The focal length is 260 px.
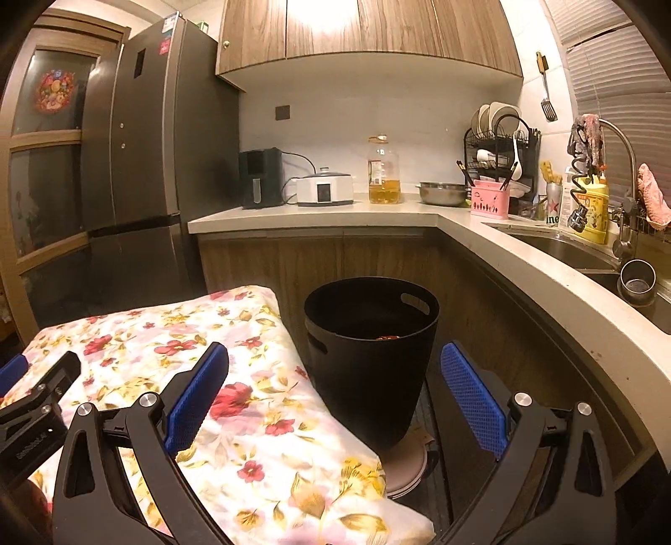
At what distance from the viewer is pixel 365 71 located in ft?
3.443

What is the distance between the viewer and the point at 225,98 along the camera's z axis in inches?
42.43

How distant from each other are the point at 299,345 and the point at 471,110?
1.590 m

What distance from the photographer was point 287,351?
1.396 ft

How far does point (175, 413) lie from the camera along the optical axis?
64 mm

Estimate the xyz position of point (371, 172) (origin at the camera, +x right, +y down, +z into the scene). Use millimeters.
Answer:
(179, -483, 1151)

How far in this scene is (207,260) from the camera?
1.013 meters

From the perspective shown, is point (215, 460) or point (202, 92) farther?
point (202, 92)

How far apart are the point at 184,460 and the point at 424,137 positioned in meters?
1.583

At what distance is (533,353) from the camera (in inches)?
12.33

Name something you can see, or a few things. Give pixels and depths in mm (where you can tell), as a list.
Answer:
- black round bin (371, 360): 326 mm
- sink (562, 250)
- oil bottle (384, 169): 1128 mm
- air fryer (259, 177): 1166 mm
- L-shaped counter (319, 216): 890 mm

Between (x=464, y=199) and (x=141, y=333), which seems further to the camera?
(x=464, y=199)

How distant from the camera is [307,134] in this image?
1302 millimetres

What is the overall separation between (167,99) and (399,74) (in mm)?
1140

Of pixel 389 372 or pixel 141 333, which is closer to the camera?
pixel 389 372

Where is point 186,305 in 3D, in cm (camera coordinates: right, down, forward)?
(-38.4, 8.2, 59.4)

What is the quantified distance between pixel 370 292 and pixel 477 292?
0.285 meters

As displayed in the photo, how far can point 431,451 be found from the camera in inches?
19.25
